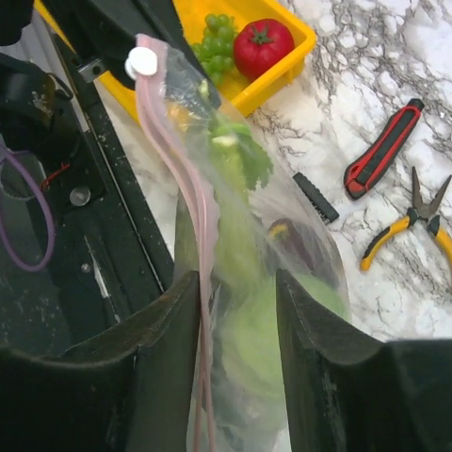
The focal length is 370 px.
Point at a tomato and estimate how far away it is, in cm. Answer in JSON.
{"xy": [264, 41], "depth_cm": 46.7}
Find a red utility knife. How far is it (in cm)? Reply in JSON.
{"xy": [362, 174], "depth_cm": 45.2}
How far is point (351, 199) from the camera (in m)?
0.463
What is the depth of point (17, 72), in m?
0.406
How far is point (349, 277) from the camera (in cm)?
43.7
